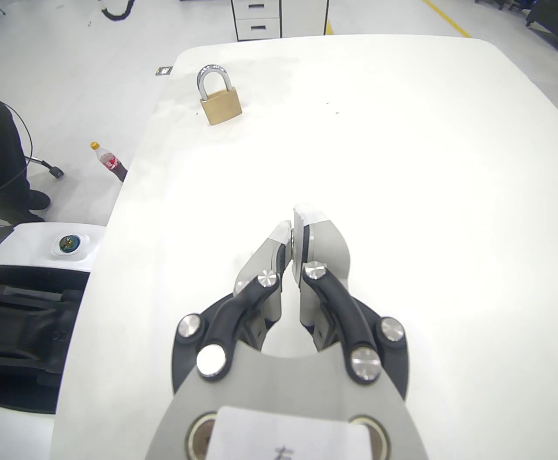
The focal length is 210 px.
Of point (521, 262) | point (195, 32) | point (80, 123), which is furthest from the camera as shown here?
point (195, 32)

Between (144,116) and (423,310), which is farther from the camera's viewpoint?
(144,116)

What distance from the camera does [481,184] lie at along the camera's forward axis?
20.6cm

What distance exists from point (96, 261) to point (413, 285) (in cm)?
28.0

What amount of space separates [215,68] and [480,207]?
1.001 feet

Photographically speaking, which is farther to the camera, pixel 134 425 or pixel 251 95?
pixel 251 95

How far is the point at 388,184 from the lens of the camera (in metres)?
0.208

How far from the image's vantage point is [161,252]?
183 millimetres

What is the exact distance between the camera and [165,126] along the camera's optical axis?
0.877 feet

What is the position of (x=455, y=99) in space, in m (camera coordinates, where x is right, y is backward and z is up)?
(0.219, -0.271, 0.164)

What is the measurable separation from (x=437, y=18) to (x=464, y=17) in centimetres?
37.5

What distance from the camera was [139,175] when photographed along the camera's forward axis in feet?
0.752

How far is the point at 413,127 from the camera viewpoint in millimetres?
247

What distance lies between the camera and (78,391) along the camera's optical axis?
135mm

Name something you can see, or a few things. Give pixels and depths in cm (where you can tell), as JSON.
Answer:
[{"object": "key", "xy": [294, 247]}, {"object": "lock", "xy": [220, 102], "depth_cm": 24.9}]

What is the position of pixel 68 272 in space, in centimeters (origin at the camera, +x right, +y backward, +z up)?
(-55.3, -46.9, -12.4)

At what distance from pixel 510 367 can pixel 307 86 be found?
36.1 cm

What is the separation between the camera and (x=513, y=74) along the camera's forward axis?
0.301 metres
